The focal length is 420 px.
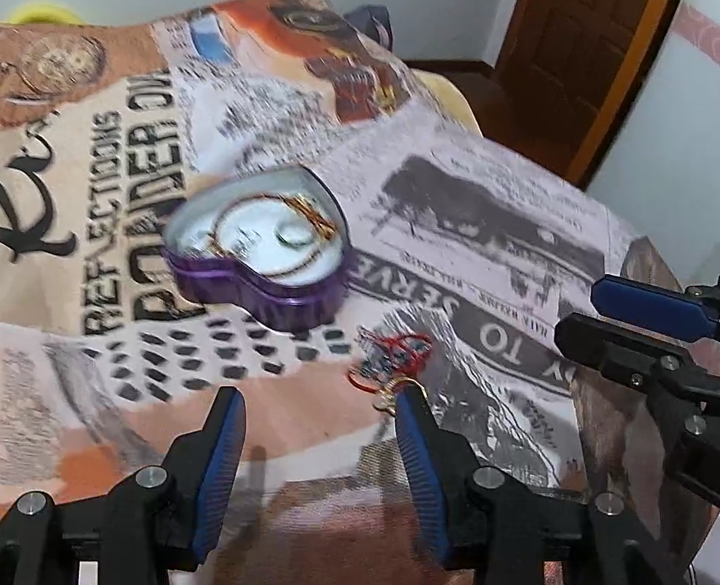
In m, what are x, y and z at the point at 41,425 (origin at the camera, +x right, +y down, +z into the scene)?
(-0.126, 0.054, 0.125)

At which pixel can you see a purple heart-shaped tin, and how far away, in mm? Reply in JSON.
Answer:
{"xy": [264, 256], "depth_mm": 210}

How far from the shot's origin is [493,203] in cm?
29.2

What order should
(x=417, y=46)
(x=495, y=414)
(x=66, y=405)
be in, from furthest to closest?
1. (x=417, y=46)
2. (x=495, y=414)
3. (x=66, y=405)

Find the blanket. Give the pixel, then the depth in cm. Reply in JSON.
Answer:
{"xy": [62, 235], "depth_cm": 21.5}

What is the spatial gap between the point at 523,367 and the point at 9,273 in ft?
0.956

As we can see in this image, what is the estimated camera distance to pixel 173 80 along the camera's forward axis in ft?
1.053

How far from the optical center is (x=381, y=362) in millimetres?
199

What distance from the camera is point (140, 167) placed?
259 mm

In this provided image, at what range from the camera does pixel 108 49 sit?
428mm

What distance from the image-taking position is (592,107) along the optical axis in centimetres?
153.0

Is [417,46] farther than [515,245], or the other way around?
[417,46]

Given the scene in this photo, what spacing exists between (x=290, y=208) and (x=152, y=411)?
13.5cm

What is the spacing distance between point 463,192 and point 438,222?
1.78 inches

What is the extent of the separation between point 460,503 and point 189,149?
290 millimetres

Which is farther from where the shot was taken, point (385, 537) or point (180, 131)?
point (180, 131)

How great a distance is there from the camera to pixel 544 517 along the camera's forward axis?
0.070 metres

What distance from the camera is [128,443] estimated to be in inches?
5.27

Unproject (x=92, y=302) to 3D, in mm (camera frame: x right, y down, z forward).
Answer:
(-142, 5, 191)
